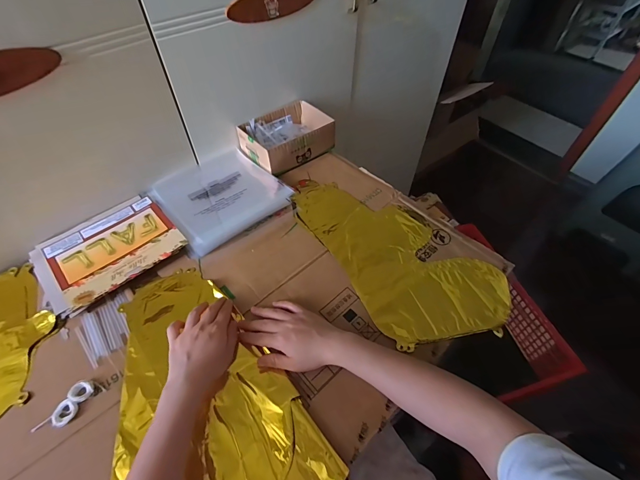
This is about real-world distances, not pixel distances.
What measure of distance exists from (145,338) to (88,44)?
518 mm

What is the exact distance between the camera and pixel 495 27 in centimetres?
219.2

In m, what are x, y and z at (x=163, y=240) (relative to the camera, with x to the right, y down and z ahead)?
(-0.274, 0.001, 0.567)

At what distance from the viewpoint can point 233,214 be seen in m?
0.619

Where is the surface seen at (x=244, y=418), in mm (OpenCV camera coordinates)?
(-96, 228, 414)

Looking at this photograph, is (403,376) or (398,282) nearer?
(403,376)

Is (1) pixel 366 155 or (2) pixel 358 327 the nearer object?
(2) pixel 358 327

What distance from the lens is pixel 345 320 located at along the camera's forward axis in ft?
1.656

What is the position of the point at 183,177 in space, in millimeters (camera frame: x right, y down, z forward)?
(-288, -133, 682)

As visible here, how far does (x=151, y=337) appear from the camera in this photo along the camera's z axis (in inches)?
18.82

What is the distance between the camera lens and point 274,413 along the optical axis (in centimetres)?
41.6

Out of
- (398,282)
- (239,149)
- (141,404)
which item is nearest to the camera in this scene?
(141,404)

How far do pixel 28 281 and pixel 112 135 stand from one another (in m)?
0.300

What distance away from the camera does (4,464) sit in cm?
38.4

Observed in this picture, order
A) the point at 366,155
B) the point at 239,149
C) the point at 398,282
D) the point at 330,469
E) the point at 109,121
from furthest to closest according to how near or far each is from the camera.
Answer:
the point at 366,155
the point at 239,149
the point at 109,121
the point at 398,282
the point at 330,469

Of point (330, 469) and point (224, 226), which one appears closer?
point (330, 469)

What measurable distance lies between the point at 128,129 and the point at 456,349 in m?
0.929

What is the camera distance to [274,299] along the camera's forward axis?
522 mm

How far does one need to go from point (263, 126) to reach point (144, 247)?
1.199 ft

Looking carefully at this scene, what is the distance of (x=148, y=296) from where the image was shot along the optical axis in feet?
1.702

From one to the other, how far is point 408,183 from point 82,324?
4.406ft

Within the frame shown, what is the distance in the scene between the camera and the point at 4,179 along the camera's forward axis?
20.92 inches

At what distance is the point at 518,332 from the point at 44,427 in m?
1.015
